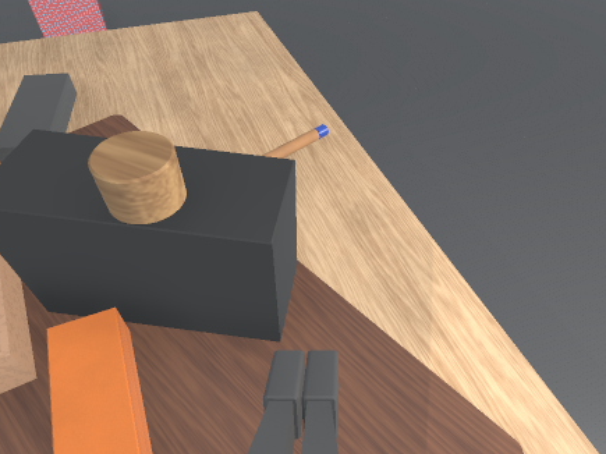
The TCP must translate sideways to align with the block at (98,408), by 0.109m to the left.
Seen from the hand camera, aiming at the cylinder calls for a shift up.
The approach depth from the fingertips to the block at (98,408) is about 0.072m.
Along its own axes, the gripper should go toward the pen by 0.031m to the left and 0.003m up.
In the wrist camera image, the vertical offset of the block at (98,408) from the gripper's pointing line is 0.084m down.
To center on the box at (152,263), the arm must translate left.
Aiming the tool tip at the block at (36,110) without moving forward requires 0.255m to the left and 0.031m up.
